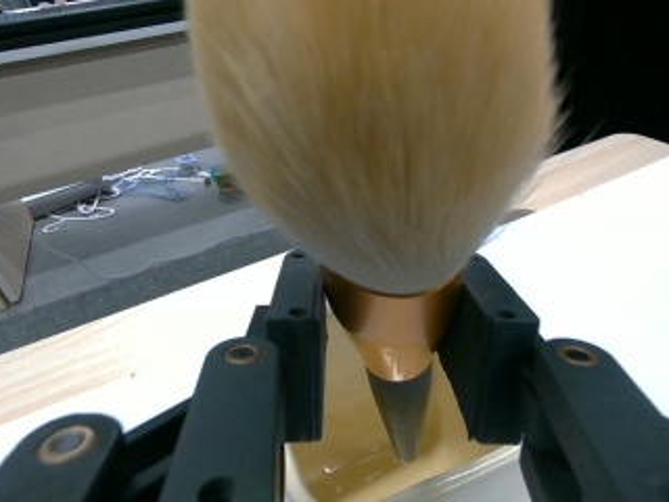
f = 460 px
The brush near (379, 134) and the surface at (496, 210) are 2.3 cm apart.
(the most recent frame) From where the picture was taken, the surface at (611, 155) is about 50.5 cm away.
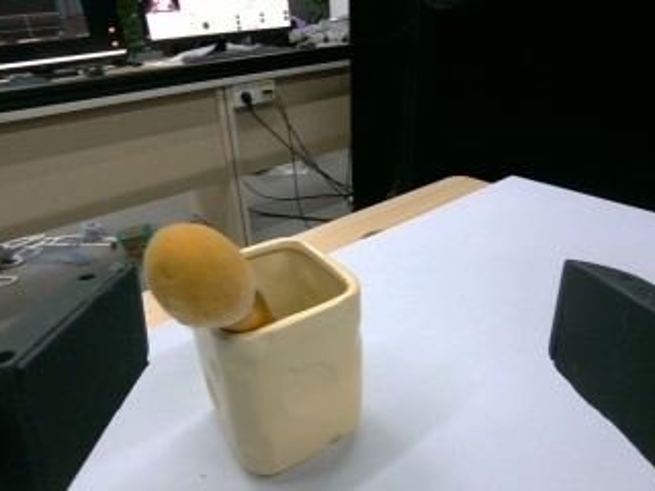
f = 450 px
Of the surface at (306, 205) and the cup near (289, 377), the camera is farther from the surface at (306, 205).
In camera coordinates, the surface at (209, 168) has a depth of 171.6 cm.
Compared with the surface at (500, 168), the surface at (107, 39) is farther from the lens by 63.3 cm.
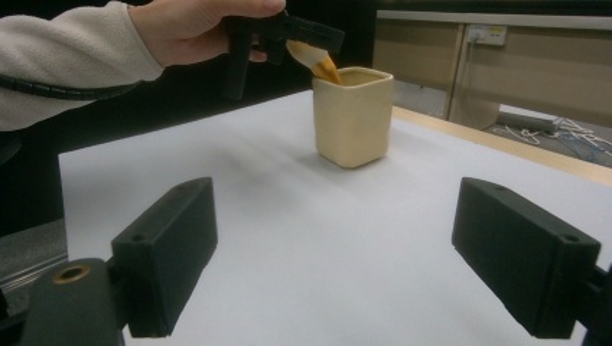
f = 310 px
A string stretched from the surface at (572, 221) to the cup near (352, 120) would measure 24.2 cm.
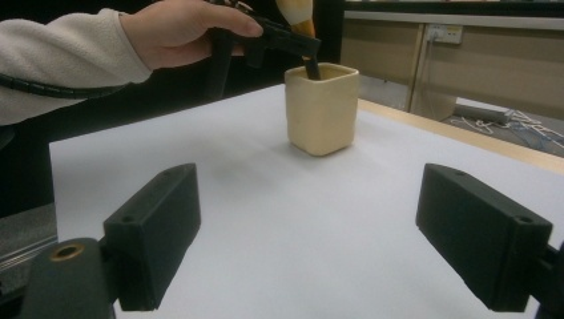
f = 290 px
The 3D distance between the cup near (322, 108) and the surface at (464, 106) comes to 227.4 cm.
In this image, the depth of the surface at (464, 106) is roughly 217.8 cm.
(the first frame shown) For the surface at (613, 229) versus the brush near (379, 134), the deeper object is the surface at (613, 229).
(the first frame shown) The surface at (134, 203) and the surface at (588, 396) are 216.8 cm apart.
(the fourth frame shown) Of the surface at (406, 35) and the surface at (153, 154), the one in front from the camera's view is the surface at (153, 154).
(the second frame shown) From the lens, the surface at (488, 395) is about 30.6 cm away.
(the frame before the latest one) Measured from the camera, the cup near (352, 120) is 37.0 cm away.
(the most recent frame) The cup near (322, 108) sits 36.9 cm from the camera.
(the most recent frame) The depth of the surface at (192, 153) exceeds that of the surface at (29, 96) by 13.6 cm.
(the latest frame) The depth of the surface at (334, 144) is 40.6 cm.
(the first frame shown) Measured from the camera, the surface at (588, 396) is 6.0 cm away.
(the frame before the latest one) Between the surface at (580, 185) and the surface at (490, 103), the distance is 192.6 cm.
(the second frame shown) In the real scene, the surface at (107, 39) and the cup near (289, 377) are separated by 199.1 cm, point to point.
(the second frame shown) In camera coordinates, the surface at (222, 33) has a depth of 188.5 cm.
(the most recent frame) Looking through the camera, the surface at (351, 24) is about 190.4 cm away.
